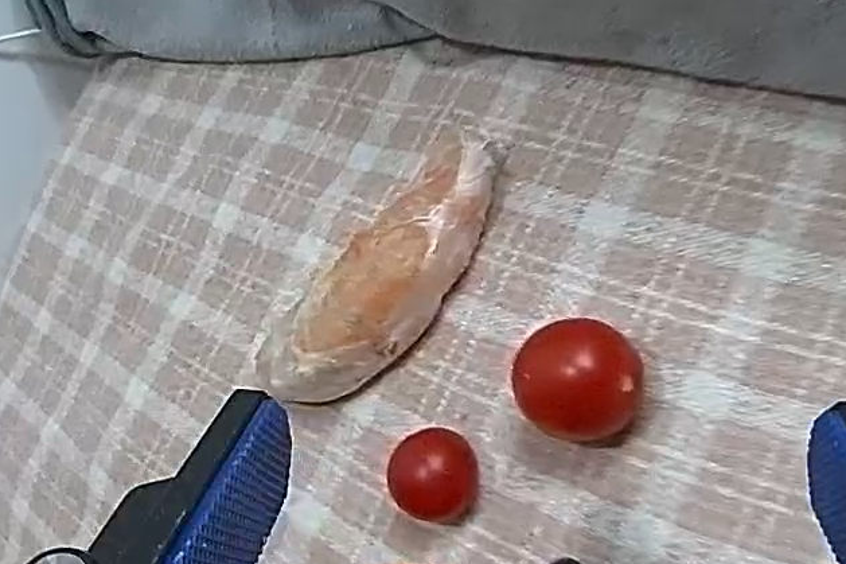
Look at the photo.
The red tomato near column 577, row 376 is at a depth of 19 centimeters.
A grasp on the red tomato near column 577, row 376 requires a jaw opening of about 3 centimeters.
